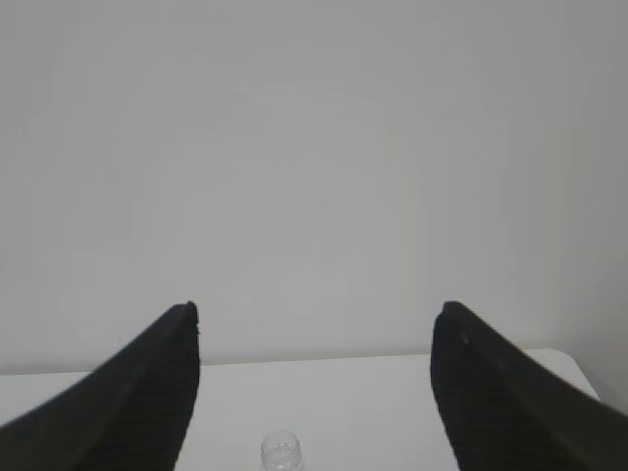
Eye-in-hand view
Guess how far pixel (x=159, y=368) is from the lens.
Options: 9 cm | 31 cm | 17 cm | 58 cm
9 cm
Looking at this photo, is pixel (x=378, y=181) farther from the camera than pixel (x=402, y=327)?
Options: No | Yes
No
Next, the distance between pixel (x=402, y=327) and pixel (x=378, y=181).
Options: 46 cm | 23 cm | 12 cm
23 cm
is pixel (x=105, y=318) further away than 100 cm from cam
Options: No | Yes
No
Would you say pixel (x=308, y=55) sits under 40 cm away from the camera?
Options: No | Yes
No
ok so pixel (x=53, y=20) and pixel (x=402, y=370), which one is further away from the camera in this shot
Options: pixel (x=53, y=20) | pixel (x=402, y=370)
pixel (x=402, y=370)
